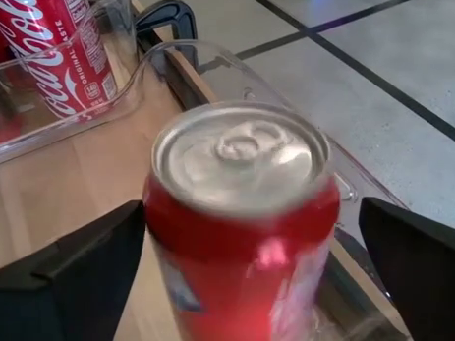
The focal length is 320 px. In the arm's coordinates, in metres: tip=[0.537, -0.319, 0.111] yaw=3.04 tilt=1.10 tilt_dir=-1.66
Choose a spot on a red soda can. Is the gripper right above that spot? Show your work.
Red soda can: pixel (242, 155)
Spot straight below the gripper: (254, 219)
Offset right in the picture ~ -0.004 m
Offset up in the picture ~ 0.005 m
Picture right, in the arm's axes = (cos(yaw), sin(yaw)) = (cos(3.04), sin(3.04)) = (-0.995, 0.101)
Picture up, in the arm's axes = (-sin(yaw), cos(yaw)) = (-0.101, -0.995)
Move = offset right * picture right + offset up * picture up = -0.004 * (-0.995, 0.101) + 0.005 * (-0.101, -0.995) = (0.003, -0.005) m
New position = tip + move = (0.537, -0.319) + (0.003, -0.005) = (0.540, -0.324) m
Distance to move = sqrt(0.003**2 + (-0.005)**2) = 0.006 m
Lined up (within 0.02 m)? 0.006 < 0.02, so yes
